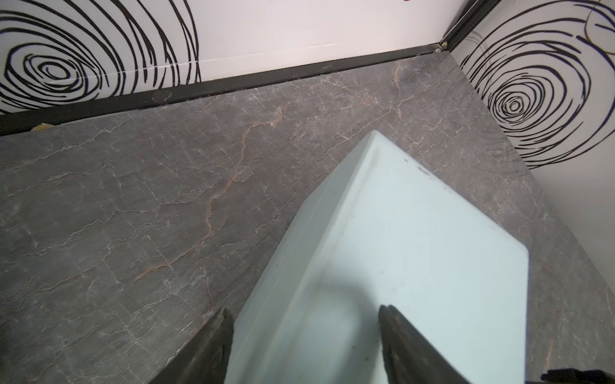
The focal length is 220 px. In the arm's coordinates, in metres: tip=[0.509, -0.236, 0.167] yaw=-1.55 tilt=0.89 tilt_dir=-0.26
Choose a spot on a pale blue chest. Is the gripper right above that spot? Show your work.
Pale blue chest: at (399, 233)
Going straight down, the gripper lands at: (305, 315)
Error right in the image: about 0.049 m
Error up in the image: about 0.035 m
Image right, in the arm's axes = (cos(yaw), sin(yaw)) = (cos(-1.55), sin(-1.55)) = (0.021, -1.000)
Image up, in the arm's axes = (-sin(yaw), cos(yaw)) = (1.000, 0.021)
Move = error right * image right + error up * image up = 0.049 * (0.021, -1.000) + 0.035 * (1.000, 0.021) = (0.036, -0.048) m
New position = tip + move = (0.509, -0.236) + (0.036, -0.048) = (0.545, -0.284) m
Distance to move = sqrt(0.036^2 + (-0.048)^2) = 0.060 m
Lined up (within 0.02 m)? 0.060 >= 0.02, so no
